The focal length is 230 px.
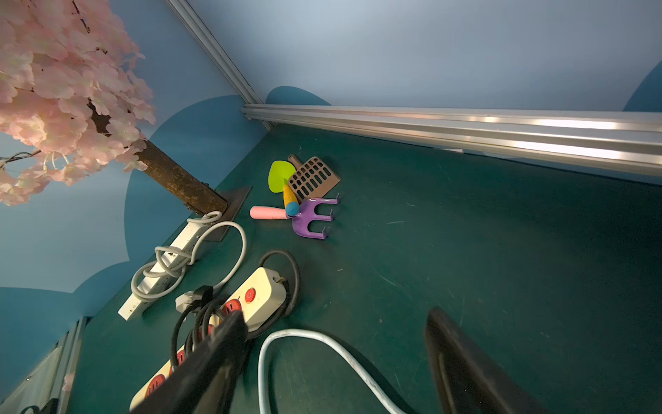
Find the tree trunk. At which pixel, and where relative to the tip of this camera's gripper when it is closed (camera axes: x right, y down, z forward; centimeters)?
(180, 180), offset (-32.8, -7.9, 40.5)

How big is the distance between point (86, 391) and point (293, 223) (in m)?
0.496

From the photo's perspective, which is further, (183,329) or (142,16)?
(142,16)

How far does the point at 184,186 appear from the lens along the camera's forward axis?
1.668 feet

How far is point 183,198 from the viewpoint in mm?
517

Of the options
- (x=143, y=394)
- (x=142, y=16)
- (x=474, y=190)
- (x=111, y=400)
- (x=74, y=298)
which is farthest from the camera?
(x=74, y=298)

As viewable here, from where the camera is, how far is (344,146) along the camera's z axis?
1.634ft

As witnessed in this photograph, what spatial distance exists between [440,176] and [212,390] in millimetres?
328

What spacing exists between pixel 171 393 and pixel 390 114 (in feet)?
1.119

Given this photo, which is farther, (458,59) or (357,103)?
(357,103)

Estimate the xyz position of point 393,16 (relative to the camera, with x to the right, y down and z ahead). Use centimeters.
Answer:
(7.7, -20.3, 28.5)

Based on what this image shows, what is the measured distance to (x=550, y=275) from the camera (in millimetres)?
206

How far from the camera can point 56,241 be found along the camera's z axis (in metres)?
0.561

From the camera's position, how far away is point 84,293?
2.019ft

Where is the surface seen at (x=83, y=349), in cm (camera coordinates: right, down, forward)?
(-57.6, 33.6, 53.9)

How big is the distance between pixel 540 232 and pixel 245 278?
412 mm

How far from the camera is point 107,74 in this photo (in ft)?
1.201

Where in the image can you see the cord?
[332,342]

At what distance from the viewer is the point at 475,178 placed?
299 millimetres
